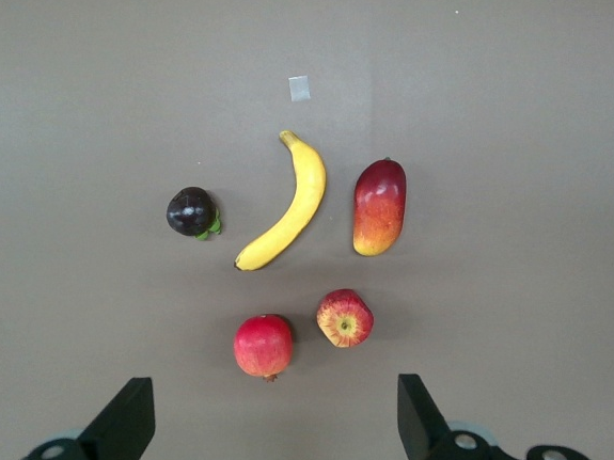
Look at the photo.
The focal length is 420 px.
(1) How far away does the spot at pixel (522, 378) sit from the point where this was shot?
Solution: 57.3 cm.
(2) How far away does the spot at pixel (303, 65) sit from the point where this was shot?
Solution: 52.4 cm.
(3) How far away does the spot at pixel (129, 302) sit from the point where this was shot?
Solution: 57.9 cm.
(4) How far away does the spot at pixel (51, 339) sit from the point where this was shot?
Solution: 59.2 cm.
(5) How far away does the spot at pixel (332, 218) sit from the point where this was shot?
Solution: 55.2 cm.
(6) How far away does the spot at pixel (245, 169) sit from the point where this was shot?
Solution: 54.7 cm.
